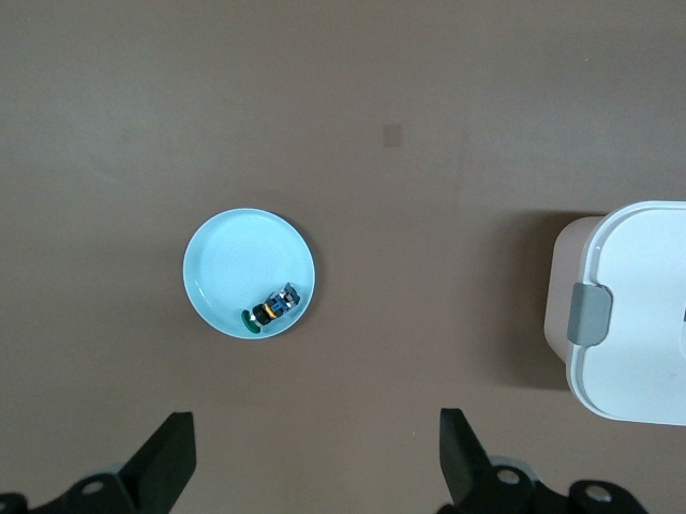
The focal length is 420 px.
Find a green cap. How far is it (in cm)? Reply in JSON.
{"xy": [273, 306], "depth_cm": 57.4}
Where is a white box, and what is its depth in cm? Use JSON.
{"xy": [643, 311], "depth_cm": 42.7}
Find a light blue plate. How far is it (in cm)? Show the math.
Location: (230, 269)
Endpoints: (183, 273), (315, 273)
Size in pixels = 315 - 183 = 132 px
Real size: about 18.8 cm
Distance from the camera = focal length * real size / size in pixels = 420 * 18.8 / 132 = 59.8 cm
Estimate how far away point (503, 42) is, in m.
0.535
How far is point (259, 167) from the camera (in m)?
0.576
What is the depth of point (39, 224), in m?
0.605
